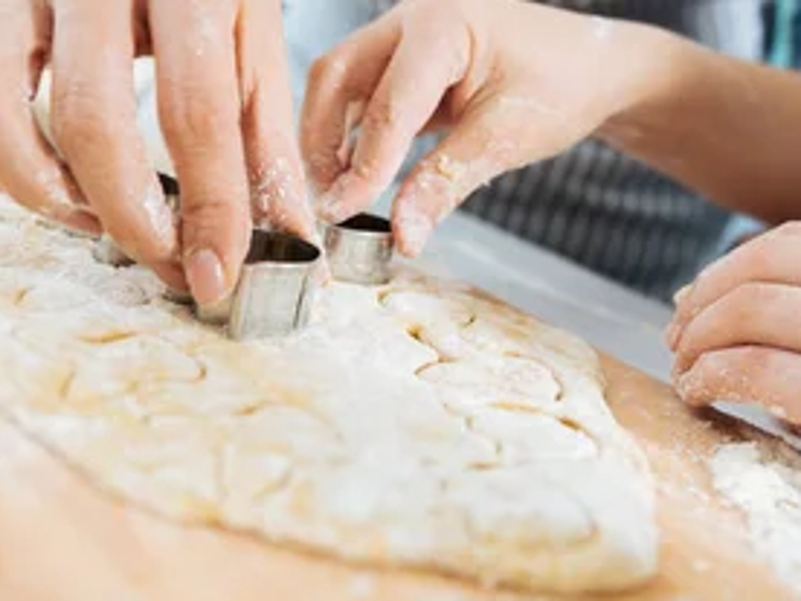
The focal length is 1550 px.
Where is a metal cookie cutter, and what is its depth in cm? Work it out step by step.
Location: (271, 288)
Opposite edges: (233, 338), (306, 242)
Apparent span = √((306 − 233)² + (338 − 242)²) = 121 px
Real span ≈ 3.4 cm
Depth = focal length × real span ÷ apparent span = 1550 × 3.4 ÷ 121 = 43.6 cm
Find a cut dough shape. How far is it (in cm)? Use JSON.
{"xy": [320, 416], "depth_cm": 39.4}
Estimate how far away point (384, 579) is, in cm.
33.8
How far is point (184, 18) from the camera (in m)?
0.423
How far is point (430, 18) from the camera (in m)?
0.508
